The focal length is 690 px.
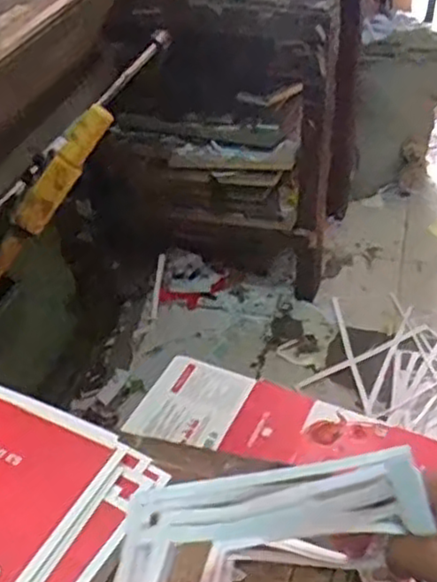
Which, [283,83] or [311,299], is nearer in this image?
[283,83]

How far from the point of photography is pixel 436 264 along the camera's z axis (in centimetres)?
182.9

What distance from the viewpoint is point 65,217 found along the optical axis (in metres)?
1.690

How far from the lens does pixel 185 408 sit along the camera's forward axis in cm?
85.9

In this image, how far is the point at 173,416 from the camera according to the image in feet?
2.799

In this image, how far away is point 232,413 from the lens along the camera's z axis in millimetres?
851

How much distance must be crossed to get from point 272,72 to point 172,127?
277 millimetres

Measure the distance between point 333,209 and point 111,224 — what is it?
662 mm

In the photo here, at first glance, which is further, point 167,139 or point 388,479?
point 167,139

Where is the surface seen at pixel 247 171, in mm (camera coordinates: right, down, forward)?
(66, -270, 1561)

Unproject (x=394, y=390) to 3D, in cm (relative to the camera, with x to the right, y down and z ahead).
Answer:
(39.9, 22.5, 152.7)

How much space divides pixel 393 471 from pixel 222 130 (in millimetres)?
1323

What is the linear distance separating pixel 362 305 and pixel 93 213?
2.307 feet

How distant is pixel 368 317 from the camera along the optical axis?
1.679m

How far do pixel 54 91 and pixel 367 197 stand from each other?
1.194 meters

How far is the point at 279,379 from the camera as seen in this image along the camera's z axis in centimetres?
157.2

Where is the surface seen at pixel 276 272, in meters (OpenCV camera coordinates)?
(0.155, -0.048, 1.828)

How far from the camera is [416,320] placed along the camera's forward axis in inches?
66.33

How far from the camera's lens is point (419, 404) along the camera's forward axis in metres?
1.470

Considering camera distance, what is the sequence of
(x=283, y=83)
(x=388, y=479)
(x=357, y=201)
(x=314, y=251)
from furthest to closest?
(x=357, y=201), (x=314, y=251), (x=283, y=83), (x=388, y=479)

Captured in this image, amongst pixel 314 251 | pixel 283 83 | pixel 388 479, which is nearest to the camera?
pixel 388 479

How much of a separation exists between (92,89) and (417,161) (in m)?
1.211
